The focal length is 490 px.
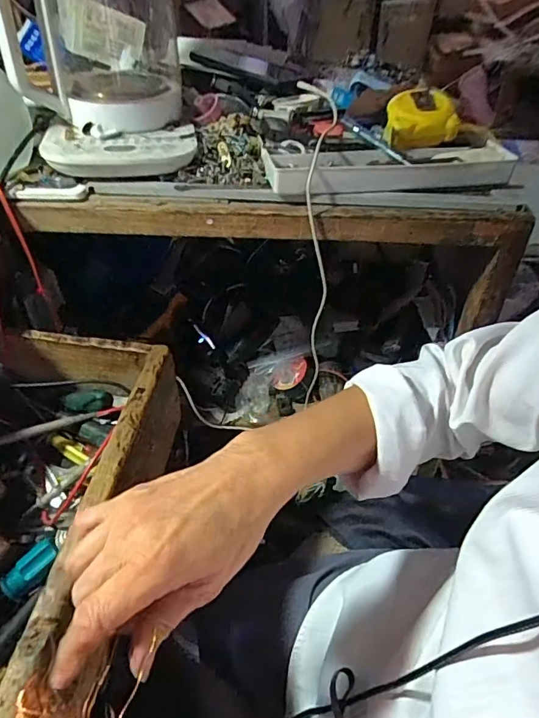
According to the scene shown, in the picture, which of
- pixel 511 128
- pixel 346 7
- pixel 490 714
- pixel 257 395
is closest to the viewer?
pixel 490 714

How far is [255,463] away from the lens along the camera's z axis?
32.5 cm

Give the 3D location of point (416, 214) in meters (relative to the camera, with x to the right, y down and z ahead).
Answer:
(0.156, -0.153, 0.519)

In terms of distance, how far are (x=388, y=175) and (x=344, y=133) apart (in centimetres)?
8.2

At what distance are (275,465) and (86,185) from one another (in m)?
0.383

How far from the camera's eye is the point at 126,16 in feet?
1.997

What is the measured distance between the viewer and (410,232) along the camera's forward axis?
51.9 cm

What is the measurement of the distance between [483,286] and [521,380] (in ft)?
0.843

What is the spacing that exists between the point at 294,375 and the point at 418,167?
0.392 meters

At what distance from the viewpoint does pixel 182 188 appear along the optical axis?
0.529 m

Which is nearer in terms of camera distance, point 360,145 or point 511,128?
point 360,145

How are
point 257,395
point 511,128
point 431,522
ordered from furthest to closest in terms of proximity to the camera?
point 511,128 → point 257,395 → point 431,522

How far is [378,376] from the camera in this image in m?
0.403

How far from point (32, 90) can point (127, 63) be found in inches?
7.39

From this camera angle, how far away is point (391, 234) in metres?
0.523

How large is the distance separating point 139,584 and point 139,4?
0.634 m

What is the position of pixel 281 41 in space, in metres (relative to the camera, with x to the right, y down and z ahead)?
(0.050, -1.340, 2.059)

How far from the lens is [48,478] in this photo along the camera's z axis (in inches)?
19.26

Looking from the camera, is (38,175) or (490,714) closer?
(490,714)

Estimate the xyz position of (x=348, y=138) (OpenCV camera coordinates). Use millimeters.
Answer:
(90, -250, 554)

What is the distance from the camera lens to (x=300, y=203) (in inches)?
20.71

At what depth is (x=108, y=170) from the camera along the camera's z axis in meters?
0.522

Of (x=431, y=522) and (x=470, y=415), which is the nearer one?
(x=470, y=415)
